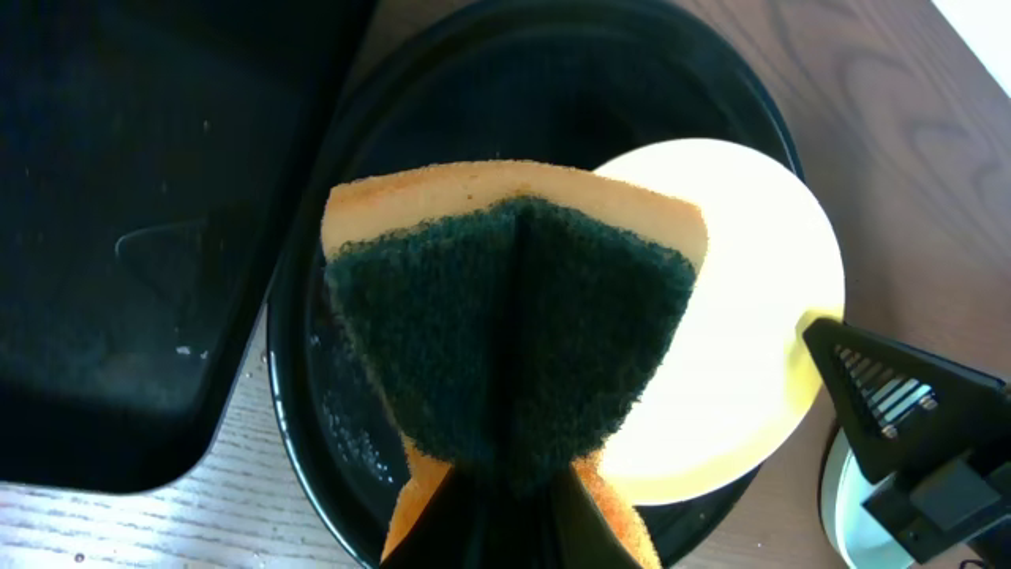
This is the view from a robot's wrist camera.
Q: Is the dark green sponge too wide relative to a 3 cm gripper opening?
[a] Yes
[b] No
A: a
Q: Going by the photo, to move the dark green sponge to where the yellow plate at pixel (721, 408) is, would you go right or left?
[a] left
[b] right
A: b
Q: Thinking about the yellow plate at pixel (721, 408), would the dark green sponge need to go farther away from the camera or closer to the camera to end up in the same spot?
[a] closer
[b] farther
A: b
Q: Measured from the dark green sponge, is the yellow plate at pixel (721, 408) up or down in the camera frame?
[a] down
[b] up
A: a
